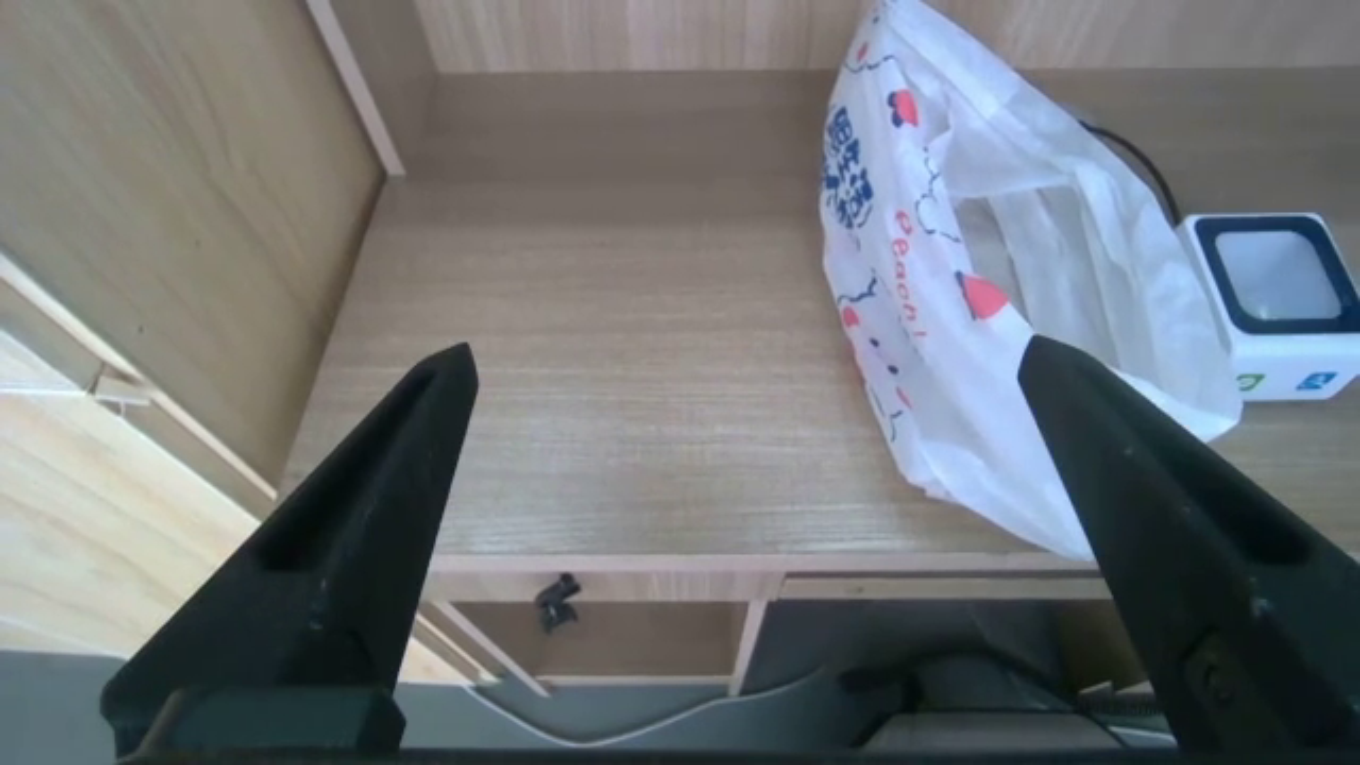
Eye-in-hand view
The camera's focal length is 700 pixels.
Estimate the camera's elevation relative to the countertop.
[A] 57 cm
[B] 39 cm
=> [B]
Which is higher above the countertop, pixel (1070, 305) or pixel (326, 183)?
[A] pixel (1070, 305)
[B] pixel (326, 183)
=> [B]
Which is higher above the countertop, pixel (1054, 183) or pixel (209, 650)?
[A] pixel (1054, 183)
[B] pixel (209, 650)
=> [B]
